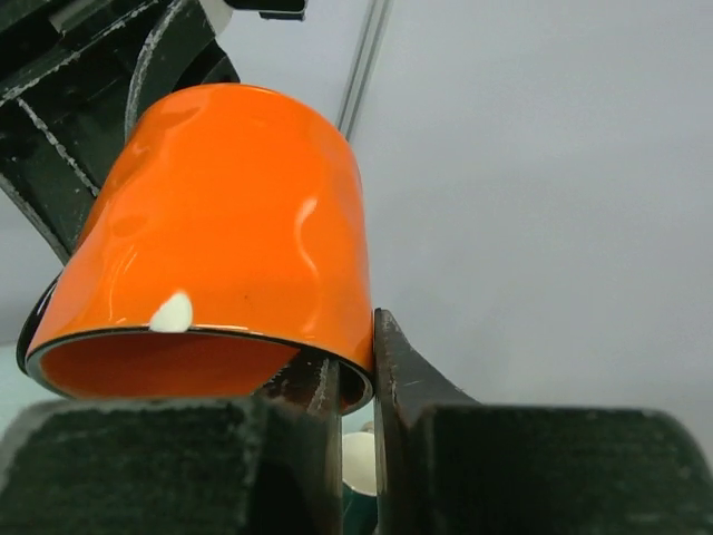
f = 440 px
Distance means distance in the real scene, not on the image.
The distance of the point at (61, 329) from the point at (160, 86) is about 11.6 cm.
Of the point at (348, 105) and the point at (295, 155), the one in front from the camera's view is the point at (295, 155).
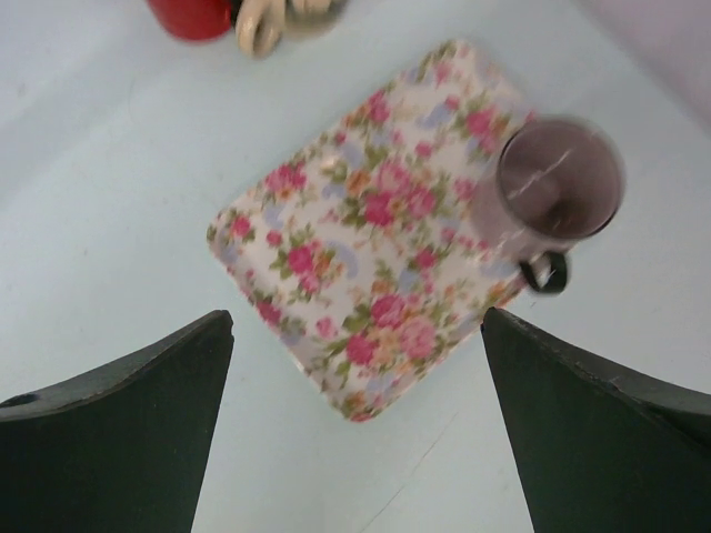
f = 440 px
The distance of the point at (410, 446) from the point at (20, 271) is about 37.1 cm.
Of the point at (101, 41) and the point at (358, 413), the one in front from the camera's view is the point at (358, 413).
